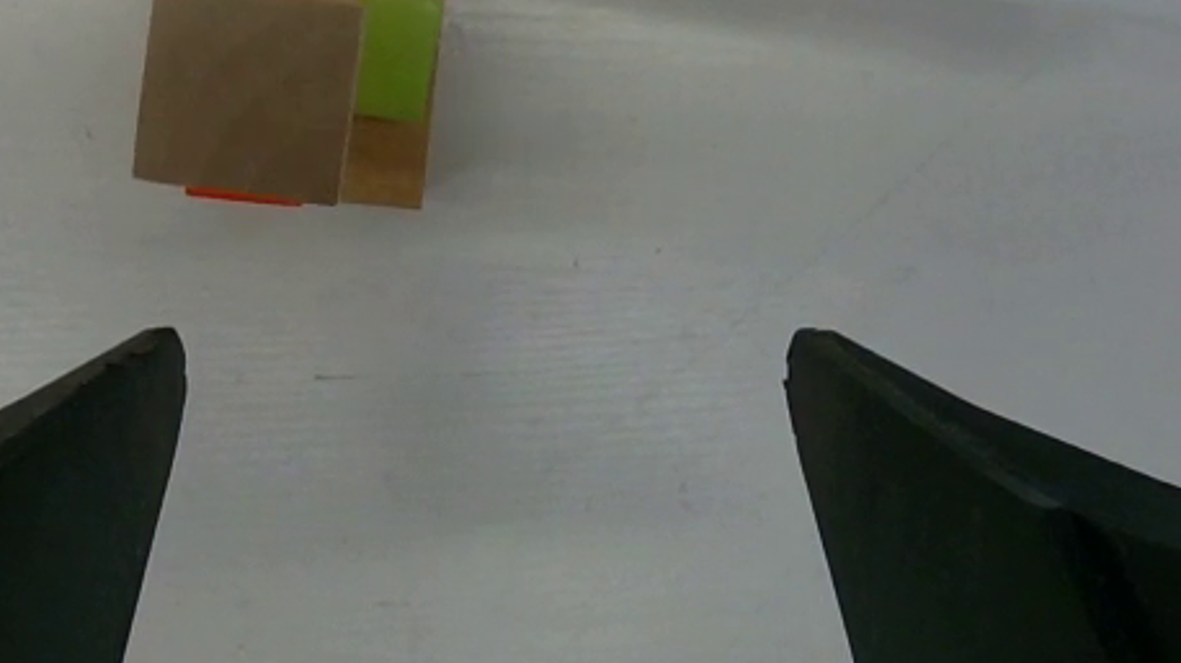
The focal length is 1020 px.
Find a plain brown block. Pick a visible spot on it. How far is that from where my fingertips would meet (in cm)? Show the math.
Where the fingertips would meet: pixel (493, 331), depth ≈ 14.9 cm
Plain brown block: pixel (256, 50), depth ≈ 12.3 cm
Ahead = object depth − fingertip depth = 12.3 − 14.9 = -2.6 cm
Right of the fingertips ≈ -2.8 cm
Down from the fingertips ≈ -3.7 cm
Total distance = √(ahead² + right² + down²) = √((-2.6)² + (-2.8)² + (-3.7)²) = 5.3 cm
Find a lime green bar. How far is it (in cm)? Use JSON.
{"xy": [406, 19], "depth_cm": 19.7}
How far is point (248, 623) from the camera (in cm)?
26.0
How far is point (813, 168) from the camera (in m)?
0.256
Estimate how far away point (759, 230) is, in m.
0.257
